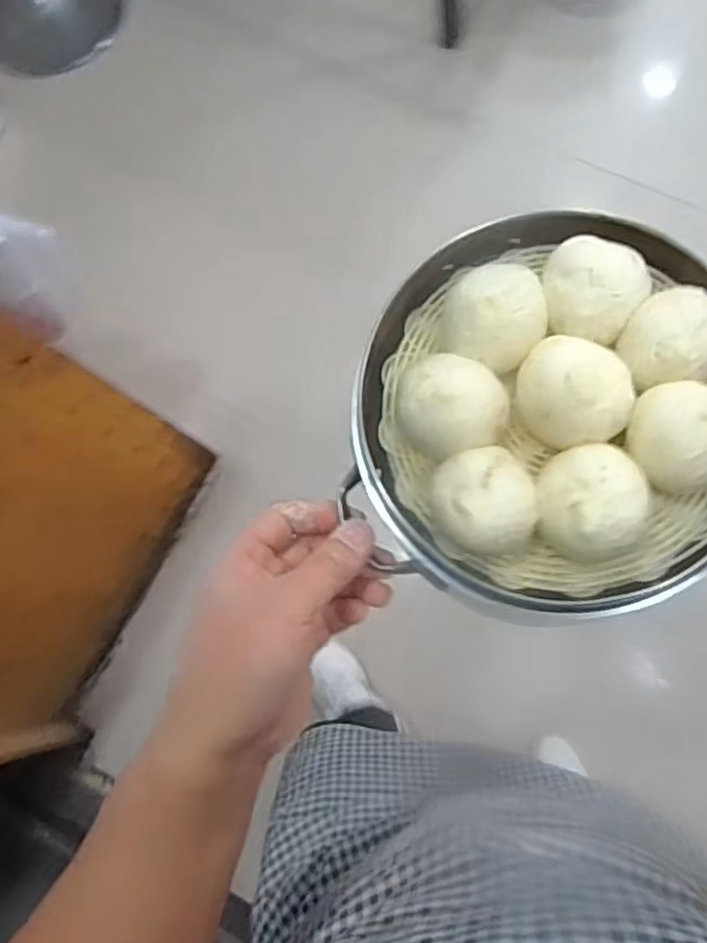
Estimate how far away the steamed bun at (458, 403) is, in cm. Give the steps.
Edges: (394, 410), (509, 410)
Real size ≈ 5.3 cm
Apparent size = 509 - 394 = 115 px
Focal length ≈ 730 px
Depth = focal length · real size / apparent size = 730 · 5.3 / 115 = 33.6 cm
